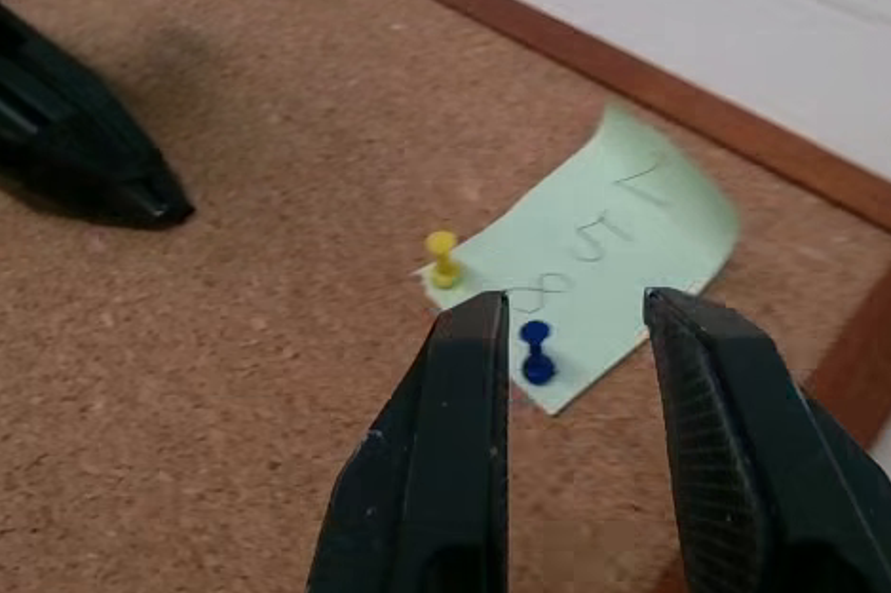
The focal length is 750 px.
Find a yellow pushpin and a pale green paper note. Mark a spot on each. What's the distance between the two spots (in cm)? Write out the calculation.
Yellow pushpin: pixel (447, 270), depth ≈ 17.7 cm
Pale green paper note: pixel (624, 219), depth ≈ 19.3 cm
Difference in the image plane ≈ 4.6 cm
Depth difference = 19.3 - 17.7 = 1.6 cm
Distance = √(difference in the image plane² + depth difference²) = √(4.6² + 1.6²) = 4.9 cm
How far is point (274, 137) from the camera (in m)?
0.215
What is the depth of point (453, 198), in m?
0.199
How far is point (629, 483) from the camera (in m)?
0.147
